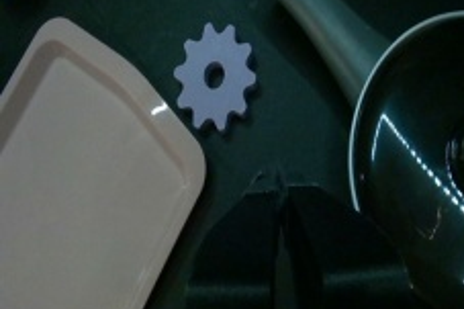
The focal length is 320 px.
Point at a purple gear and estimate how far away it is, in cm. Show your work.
Pixel: (221, 54)
Edge pixels: (174, 73), (253, 80)
Span in the image = √((253 - 174)² + (80 - 73)²) = 79 px
Actual span ≈ 5.3 cm
Distance = focal length · actual span / span in the image = 320 · 5.3 / 79 = 21.5 cm
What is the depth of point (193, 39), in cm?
21.8
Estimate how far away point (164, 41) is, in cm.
22.1
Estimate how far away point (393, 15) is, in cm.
19.9
